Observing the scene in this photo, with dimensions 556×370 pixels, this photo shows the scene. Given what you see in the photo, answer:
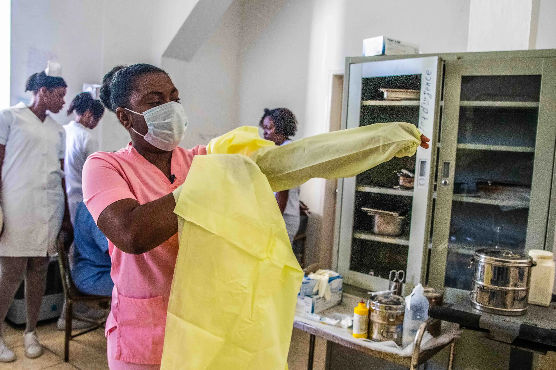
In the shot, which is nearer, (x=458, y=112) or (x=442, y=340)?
(x=442, y=340)

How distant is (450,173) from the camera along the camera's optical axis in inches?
92.7

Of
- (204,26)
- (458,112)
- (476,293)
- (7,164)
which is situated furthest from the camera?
(204,26)

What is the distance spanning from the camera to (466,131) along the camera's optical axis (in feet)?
7.89

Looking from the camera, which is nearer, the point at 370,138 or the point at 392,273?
the point at 370,138

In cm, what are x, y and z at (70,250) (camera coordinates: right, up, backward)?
(-142, -45, -328)

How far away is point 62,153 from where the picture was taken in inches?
124

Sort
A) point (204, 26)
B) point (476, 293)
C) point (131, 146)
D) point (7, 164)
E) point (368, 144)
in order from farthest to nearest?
1. point (204, 26)
2. point (7, 164)
3. point (476, 293)
4. point (131, 146)
5. point (368, 144)

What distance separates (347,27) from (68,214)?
2771 mm

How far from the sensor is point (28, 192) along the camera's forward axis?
9.63 feet

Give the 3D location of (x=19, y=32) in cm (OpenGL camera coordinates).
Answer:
(-178, 105, -333)

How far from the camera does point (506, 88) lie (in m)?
2.34

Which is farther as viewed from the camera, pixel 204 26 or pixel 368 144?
pixel 204 26

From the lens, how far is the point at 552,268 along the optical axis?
6.18 ft

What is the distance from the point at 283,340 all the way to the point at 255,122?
4.04 meters

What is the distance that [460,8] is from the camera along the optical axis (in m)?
3.71

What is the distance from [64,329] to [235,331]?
9.85 feet

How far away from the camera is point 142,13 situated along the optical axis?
3.96 meters

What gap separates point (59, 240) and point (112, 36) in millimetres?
1707

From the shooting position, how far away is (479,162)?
8.06ft

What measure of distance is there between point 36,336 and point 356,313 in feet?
7.71

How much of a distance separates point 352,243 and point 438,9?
2277mm

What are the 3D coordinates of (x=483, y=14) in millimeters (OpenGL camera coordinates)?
(1068, 886, -2550)
